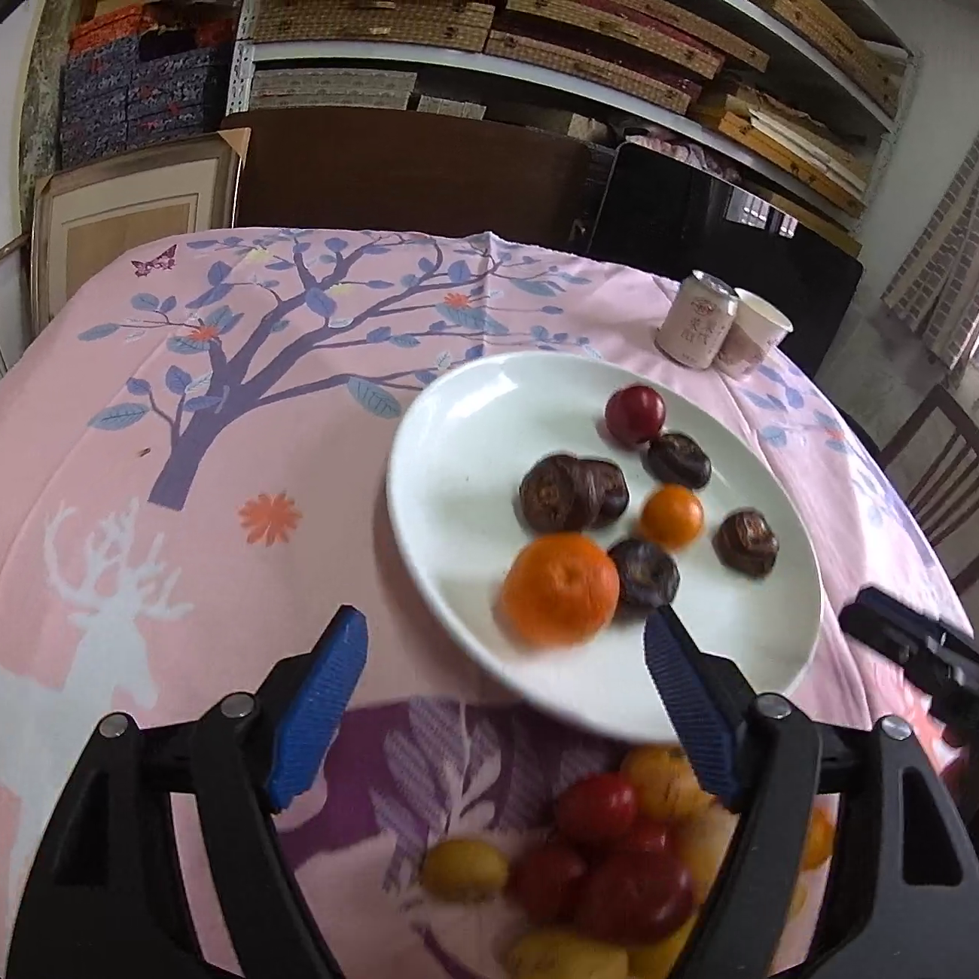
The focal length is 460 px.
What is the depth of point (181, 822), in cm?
10.9
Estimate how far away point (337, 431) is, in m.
0.257
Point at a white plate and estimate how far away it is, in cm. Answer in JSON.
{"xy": [471, 437], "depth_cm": 26.2}
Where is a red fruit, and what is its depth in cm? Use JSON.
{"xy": [596, 810], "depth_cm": 13.3}
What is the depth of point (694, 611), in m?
0.229
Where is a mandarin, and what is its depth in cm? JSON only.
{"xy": [559, 593], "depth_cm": 17.2}
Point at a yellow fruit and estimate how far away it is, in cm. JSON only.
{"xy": [467, 871], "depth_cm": 11.6}
